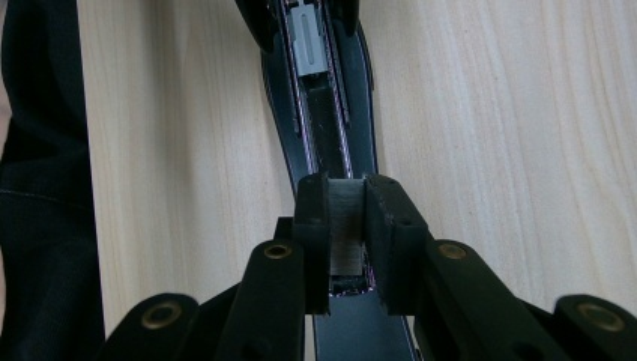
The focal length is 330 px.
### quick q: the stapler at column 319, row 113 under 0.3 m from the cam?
yep

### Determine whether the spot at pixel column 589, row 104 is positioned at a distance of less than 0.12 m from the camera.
nope

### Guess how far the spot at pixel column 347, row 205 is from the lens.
That's 0.10 m.

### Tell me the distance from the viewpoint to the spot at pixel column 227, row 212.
0.17 m.

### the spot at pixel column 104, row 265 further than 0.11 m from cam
yep

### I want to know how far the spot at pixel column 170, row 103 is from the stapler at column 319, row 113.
roughly 0.10 m

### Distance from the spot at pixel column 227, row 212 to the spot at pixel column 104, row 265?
Best guess: 0.08 m.

